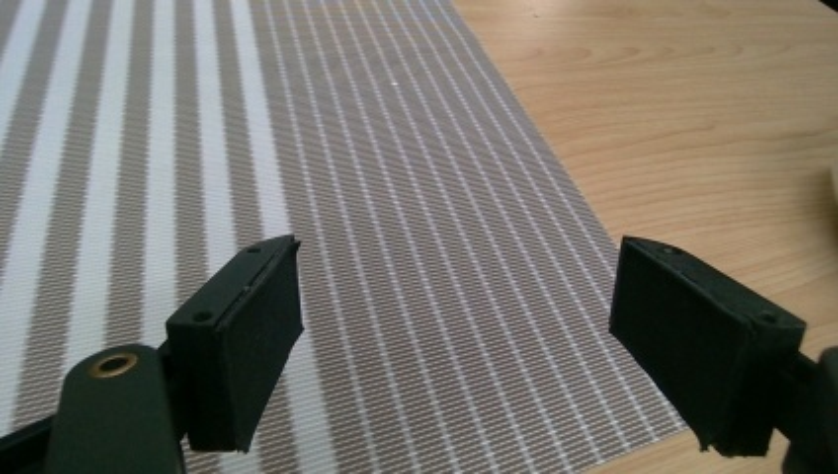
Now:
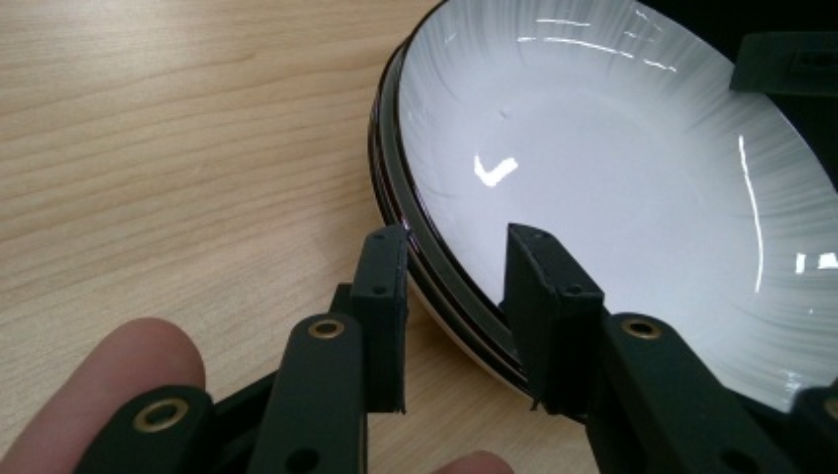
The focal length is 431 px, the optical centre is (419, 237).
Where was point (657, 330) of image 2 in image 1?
on the gripper
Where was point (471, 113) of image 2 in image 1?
out of view
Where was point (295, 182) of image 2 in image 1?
[764, 201]
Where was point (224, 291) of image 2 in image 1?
[751, 250]
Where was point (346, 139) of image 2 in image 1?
[783, 182]
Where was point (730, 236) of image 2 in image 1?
out of view
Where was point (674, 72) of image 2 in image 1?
out of view
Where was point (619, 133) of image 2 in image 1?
out of view
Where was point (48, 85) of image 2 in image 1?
[631, 134]
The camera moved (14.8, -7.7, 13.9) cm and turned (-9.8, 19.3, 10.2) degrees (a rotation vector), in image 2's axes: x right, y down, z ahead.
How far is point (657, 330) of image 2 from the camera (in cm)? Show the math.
In image 1: it moves with the camera, so can't triangulate
Depth by eye ≈ 6.8 cm
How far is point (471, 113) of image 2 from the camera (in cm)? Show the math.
In image 1: out of view, so can't triangulate
Depth by eye ≈ 17.1 cm
